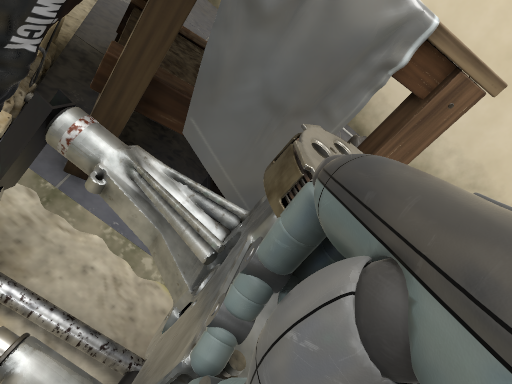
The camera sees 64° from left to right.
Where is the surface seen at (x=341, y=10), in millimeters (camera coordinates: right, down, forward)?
(102, -216, 484)

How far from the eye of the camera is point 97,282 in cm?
55.4

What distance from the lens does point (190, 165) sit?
858 millimetres

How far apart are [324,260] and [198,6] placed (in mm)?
1714

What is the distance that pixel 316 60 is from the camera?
51.9 centimetres

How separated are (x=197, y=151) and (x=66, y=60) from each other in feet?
1.48

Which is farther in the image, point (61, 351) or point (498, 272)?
point (61, 351)

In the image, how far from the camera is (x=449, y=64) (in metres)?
0.58

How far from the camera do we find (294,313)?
0.10 metres

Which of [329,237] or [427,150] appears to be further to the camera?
[427,150]

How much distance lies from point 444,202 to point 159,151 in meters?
0.78

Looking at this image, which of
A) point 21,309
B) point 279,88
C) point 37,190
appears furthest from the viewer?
point 37,190

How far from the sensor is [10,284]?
456mm

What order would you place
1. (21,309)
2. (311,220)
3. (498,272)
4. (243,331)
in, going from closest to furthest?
(498,272) → (311,220) → (243,331) → (21,309)

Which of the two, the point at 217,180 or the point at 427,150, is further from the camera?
the point at 427,150

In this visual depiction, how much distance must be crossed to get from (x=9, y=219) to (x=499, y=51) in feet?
5.55

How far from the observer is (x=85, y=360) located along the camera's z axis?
18.74 inches

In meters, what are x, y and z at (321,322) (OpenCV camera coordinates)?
(0.014, 0.028, 0.088)

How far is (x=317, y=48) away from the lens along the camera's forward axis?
50.9 centimetres

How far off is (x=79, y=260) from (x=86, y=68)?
19.21 inches

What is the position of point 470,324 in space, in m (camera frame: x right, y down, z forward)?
(0.034, 0.021, 0.065)

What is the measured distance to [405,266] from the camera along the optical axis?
8.3 centimetres

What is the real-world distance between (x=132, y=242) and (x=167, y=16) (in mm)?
329
